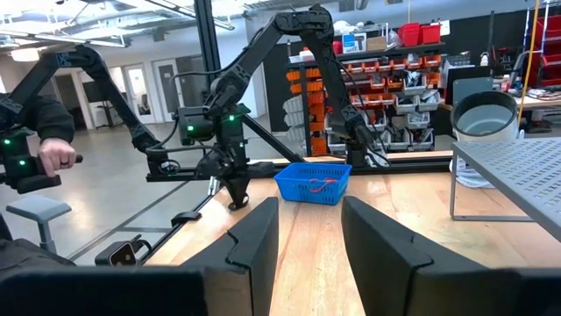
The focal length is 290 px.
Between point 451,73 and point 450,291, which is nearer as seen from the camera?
point 450,291

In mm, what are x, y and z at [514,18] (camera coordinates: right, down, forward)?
(3001, -1809, 3623)

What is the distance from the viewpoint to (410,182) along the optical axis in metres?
0.664

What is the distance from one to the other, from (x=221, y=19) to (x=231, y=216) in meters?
4.594

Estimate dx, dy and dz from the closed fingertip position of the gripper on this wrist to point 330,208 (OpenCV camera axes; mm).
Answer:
(88, 83, 474)

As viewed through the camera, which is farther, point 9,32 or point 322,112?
point 9,32

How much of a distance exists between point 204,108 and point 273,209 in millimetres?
521

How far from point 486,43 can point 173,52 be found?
465.9 cm

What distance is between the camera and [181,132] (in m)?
0.558

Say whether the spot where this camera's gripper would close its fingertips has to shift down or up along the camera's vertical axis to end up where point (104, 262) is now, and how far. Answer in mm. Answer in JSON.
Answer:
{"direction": "down", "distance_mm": 128}

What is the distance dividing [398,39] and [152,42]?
13.485 feet

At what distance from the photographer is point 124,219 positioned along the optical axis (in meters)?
2.419

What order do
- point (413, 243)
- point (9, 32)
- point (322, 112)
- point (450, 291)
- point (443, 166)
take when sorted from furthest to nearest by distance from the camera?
point (9, 32)
point (322, 112)
point (443, 166)
point (413, 243)
point (450, 291)

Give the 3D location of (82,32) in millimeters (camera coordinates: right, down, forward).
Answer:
(-3193, -2017, 4484)

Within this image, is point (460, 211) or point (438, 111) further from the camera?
point (438, 111)

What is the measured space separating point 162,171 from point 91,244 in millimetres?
1690

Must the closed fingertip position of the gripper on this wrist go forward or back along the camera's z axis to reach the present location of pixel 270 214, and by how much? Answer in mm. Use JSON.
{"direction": "back", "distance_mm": 23}

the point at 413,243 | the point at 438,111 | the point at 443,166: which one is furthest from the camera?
the point at 438,111

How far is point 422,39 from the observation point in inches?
81.28

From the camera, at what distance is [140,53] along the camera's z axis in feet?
15.437

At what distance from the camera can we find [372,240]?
7.6cm

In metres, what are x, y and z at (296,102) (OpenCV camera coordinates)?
(0.144, -0.556, 2.784)

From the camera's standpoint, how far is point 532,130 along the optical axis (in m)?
3.422

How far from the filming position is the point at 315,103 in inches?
103.09

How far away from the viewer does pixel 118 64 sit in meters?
4.715

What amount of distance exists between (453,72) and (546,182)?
2122mm

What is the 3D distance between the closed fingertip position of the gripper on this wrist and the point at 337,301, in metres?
0.287
